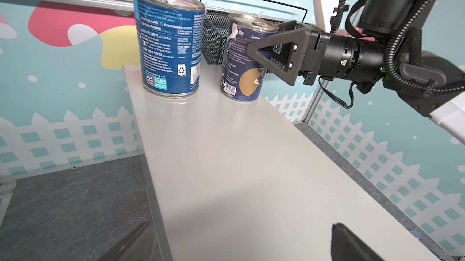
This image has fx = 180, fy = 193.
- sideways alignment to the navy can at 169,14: left: 7.8 centimetres
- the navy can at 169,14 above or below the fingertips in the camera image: above
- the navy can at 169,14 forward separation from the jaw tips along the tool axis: 17.4 centimetres
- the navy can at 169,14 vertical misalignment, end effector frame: up: 10.8 centimetres
